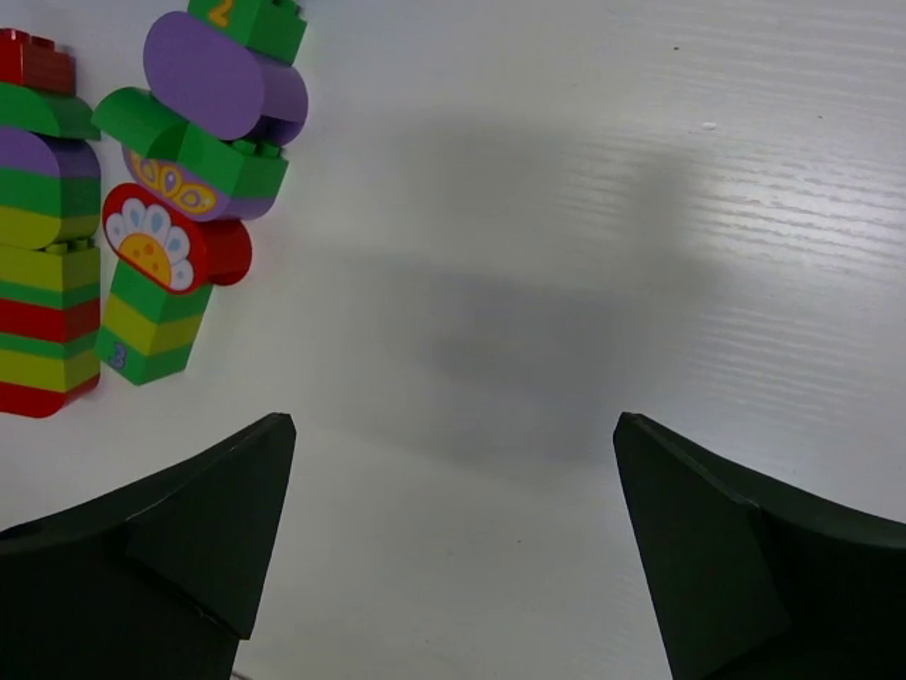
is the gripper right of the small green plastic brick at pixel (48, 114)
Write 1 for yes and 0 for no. 1
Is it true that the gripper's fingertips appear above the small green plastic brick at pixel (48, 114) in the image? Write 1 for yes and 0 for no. 0
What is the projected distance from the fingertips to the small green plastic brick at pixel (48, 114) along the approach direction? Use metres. 0.172
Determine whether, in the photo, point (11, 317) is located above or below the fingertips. above
